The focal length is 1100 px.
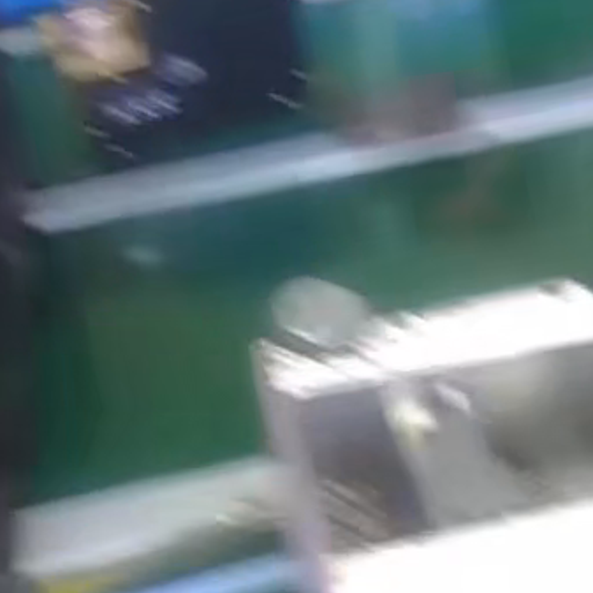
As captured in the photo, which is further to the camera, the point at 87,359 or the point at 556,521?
the point at 87,359

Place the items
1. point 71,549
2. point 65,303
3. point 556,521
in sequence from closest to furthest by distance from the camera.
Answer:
point 556,521
point 71,549
point 65,303

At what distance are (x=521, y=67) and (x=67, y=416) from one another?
2.213 ft

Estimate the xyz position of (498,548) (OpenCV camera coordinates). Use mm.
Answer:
(59, 74, 315)

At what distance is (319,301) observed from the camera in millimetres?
383

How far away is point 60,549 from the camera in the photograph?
50.3 cm

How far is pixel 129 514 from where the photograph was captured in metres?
0.51

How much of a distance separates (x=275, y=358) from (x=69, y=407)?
1.633 feet

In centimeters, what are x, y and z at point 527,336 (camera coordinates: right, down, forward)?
(8.0, 1.4, 38.0)

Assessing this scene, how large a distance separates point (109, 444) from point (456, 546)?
2.011ft

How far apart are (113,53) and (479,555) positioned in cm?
63.6

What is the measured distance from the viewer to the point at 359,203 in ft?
4.15

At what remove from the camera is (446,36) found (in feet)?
4.02

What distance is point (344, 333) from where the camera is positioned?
1.263 feet

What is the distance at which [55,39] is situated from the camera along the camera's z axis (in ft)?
2.86

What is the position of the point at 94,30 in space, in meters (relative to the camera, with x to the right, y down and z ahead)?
(-0.153, -0.199, 0.862)

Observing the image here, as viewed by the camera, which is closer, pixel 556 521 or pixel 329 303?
pixel 556 521

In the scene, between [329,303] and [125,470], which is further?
[125,470]

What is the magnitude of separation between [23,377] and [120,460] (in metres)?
0.29

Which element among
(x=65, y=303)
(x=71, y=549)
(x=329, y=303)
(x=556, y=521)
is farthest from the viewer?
(x=65, y=303)

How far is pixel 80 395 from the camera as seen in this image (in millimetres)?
856

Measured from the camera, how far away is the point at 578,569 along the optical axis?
31.7 centimetres

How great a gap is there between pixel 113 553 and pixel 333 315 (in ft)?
0.62
